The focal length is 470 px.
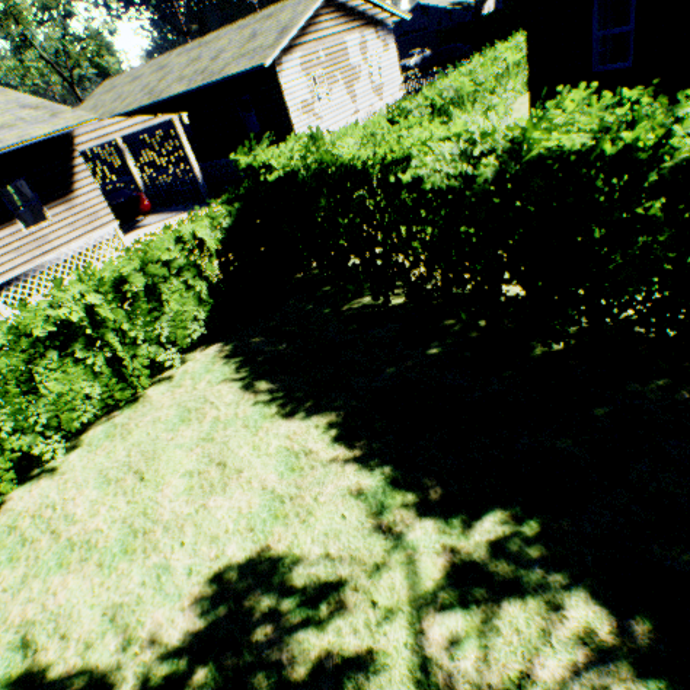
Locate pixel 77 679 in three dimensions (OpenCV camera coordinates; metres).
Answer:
(-2.59, 3.24, 4.38)

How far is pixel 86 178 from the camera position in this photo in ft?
56.0

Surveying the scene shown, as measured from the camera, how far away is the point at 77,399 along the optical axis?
762 centimetres

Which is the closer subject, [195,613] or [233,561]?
[195,613]

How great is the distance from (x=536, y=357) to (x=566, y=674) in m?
4.00

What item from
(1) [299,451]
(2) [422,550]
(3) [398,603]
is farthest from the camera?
(1) [299,451]

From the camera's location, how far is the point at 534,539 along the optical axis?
437cm

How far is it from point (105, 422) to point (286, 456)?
13.0 feet

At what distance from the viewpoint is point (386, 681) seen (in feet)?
12.1

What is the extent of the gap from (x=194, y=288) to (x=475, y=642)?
302 inches

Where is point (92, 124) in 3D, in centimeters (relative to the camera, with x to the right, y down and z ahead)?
(-917, -796, 1705)

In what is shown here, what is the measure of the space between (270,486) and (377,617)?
221 centimetres

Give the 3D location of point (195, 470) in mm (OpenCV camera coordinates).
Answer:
(-2103, 1779, 6466)

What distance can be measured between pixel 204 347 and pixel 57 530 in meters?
4.32

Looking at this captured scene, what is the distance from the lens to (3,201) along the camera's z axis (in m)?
15.2

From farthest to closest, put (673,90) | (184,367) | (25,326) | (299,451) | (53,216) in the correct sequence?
(53,216) → (673,90) → (184,367) → (25,326) → (299,451)

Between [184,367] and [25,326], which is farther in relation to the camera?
[184,367]

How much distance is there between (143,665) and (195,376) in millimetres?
5090

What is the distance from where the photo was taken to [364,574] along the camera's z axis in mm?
4520

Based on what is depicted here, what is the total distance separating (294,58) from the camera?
21.0 metres

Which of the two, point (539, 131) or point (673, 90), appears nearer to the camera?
point (539, 131)

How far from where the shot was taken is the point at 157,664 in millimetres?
4301

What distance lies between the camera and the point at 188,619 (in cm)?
461
